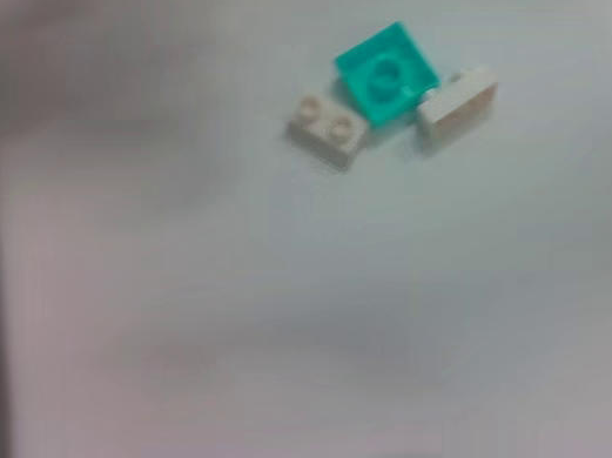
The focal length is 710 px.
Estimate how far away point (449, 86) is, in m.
0.28
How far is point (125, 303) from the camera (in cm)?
27.7
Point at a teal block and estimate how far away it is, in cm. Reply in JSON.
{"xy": [385, 73], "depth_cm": 29.0}
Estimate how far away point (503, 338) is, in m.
0.26
